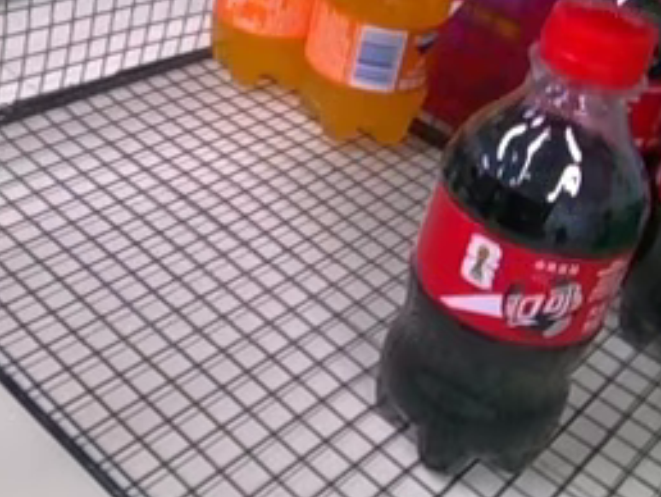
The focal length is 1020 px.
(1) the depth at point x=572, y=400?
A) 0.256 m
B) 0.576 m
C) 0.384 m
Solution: C
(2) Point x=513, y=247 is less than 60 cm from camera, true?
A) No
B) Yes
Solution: B
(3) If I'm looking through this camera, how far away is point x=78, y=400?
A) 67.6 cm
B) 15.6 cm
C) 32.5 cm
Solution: C
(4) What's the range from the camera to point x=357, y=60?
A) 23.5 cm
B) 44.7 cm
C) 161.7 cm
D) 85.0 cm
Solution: B
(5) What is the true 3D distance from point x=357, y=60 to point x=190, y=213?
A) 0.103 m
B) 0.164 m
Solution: A
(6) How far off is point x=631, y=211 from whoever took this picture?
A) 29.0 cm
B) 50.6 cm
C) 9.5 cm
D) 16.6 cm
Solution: A
